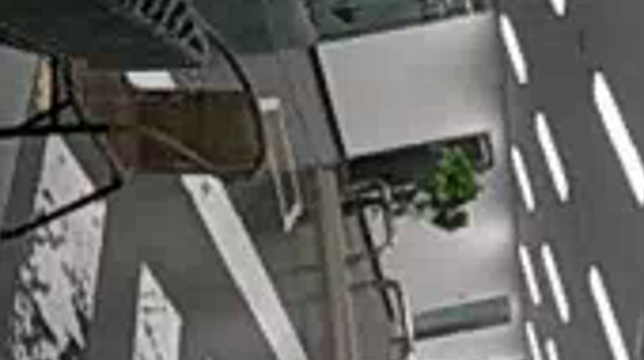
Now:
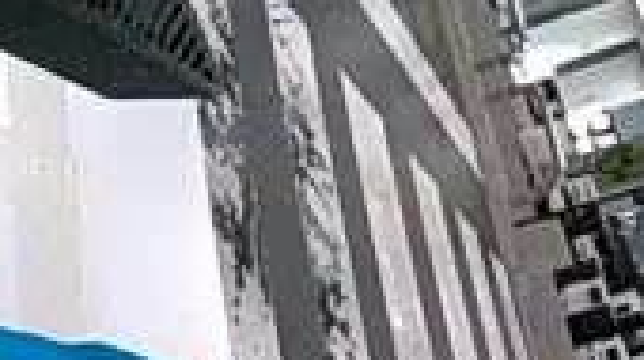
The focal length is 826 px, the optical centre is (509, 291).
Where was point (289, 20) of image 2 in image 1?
[161, 310]
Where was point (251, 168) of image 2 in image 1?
out of view
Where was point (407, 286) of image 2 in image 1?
out of view
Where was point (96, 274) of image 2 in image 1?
out of view
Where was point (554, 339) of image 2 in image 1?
out of view
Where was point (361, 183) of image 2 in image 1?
out of view
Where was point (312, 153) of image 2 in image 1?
out of view
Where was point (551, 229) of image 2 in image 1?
out of view
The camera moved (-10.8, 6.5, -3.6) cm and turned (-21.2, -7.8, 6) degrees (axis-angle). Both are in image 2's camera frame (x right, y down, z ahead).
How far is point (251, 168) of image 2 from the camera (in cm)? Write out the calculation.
Same point in image 1: out of view, so can't triangulate
Depth by eye ≈ 261.4 cm
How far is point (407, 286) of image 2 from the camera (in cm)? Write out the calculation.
Same point in image 1: out of view, so can't triangulate
Depth by eye ≈ 394.6 cm
